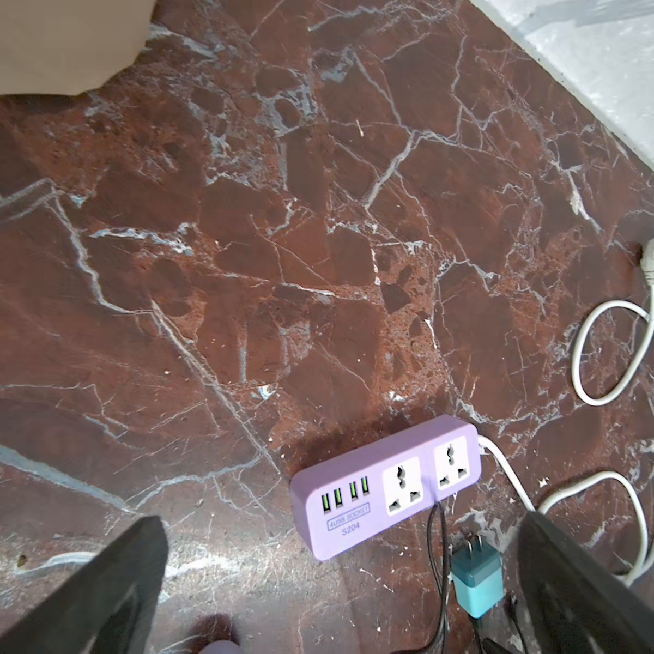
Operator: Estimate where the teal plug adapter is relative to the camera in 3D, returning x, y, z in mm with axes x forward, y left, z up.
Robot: (333, -126, -202)
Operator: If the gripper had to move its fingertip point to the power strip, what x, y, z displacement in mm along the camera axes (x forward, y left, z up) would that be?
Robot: (167, -13, -63)
